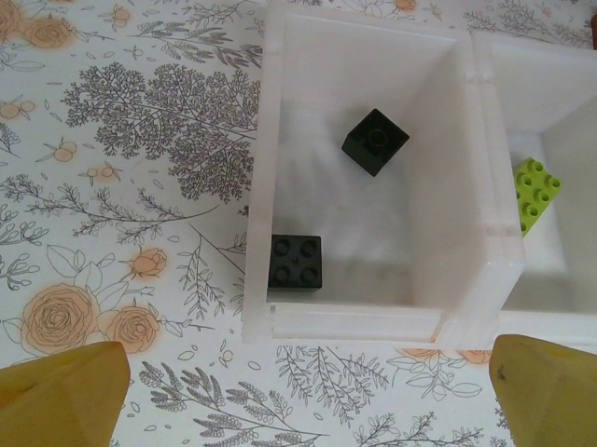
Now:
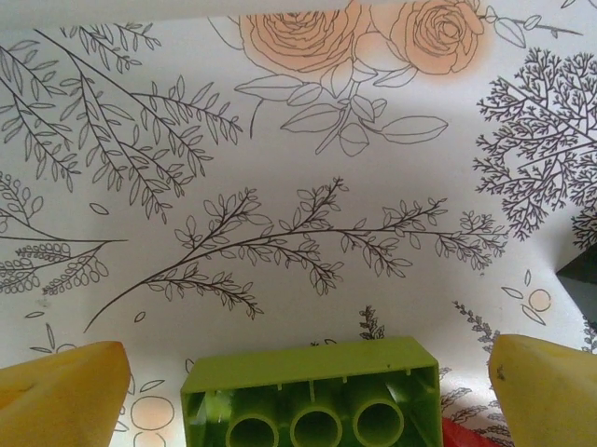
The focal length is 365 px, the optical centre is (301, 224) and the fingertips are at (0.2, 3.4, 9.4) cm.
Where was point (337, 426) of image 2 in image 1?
out of view
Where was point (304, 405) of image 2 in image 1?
out of view
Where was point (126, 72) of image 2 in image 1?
[339, 348]
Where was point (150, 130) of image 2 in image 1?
[347, 378]
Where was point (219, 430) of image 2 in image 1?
out of view
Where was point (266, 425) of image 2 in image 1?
out of view
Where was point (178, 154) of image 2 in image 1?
[358, 391]
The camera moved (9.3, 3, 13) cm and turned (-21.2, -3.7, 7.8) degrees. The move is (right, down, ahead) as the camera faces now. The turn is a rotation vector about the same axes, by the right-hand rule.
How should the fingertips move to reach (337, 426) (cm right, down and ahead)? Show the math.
Same point in image 1: out of view, so can't triangulate
Depth by eye ≈ 9.4 cm
Right of the camera = (x − centre x) × depth / focal length = (337 − 301) × 9.4 / 365 = 0.9 cm
Down from the camera = (y − centre y) × depth / focal length = (426 − 224) × 9.4 / 365 = 5.2 cm
From the fingertips = (right, down, depth) − fingertips = (0.9, 5.2, 9.4) − (0.2, 3.4, 9.4) = (0.7, 1.8, 0.0) cm
If I closed now, would that point be between the fingertips? maybe
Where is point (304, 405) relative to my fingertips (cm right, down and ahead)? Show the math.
Same point in image 1: out of view, so can't triangulate
Depth by eye ≈ 9.3 cm
Right of the camera = (x − centre x) × depth / focal length = (304 − 301) × 9.3 / 365 = 0.1 cm
Down from the camera = (y − centre y) × depth / focal length = (405 − 224) × 9.3 / 365 = 4.6 cm
From the fingertips = (right, down, depth) − fingertips = (0.1, 4.6, 9.3) − (0.2, 3.4, 9.4) = (-0.1, 1.2, -0.1) cm
If I closed now, would that point be between the fingertips? maybe
